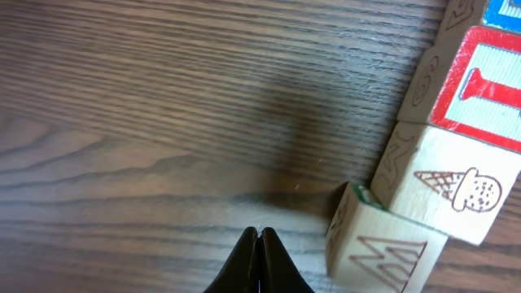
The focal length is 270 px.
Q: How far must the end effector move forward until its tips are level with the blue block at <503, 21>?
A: 0.9 centimetres
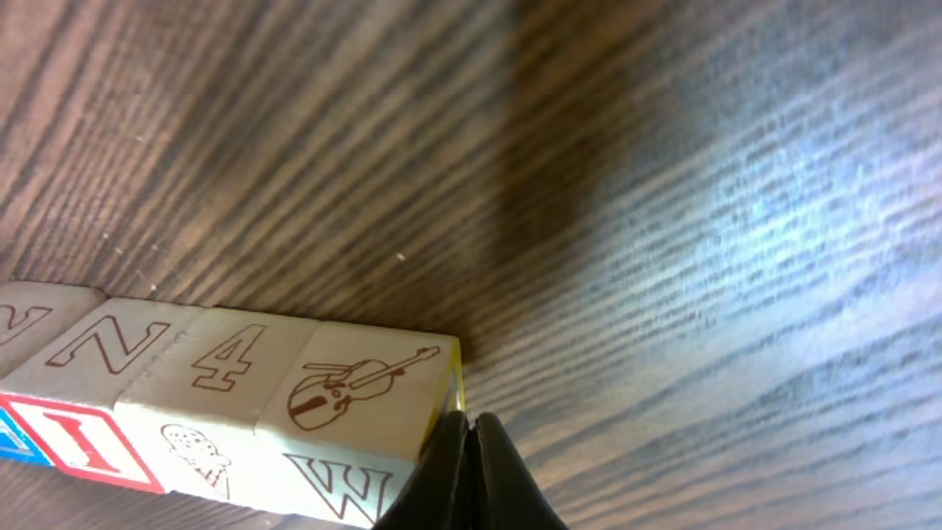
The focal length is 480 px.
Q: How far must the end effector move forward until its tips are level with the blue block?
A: 0.9 centimetres
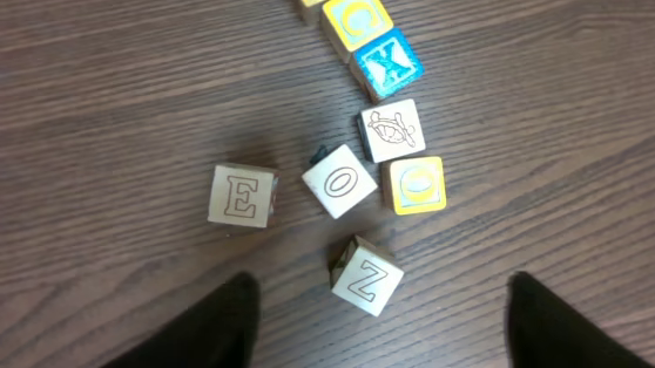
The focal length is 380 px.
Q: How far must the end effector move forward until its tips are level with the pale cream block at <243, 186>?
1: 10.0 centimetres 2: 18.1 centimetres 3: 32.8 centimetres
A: 1: 10.0 centimetres
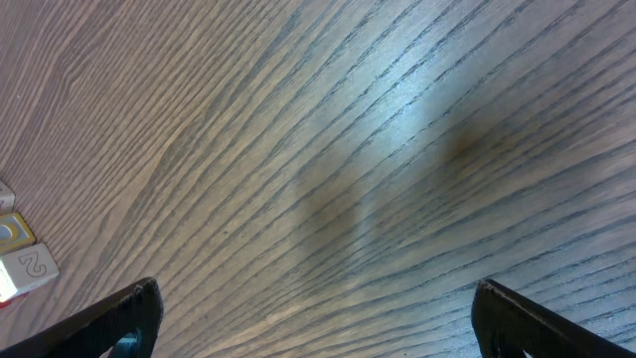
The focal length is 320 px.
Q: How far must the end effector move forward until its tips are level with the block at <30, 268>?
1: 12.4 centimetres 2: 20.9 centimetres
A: 1: 12.4 centimetres
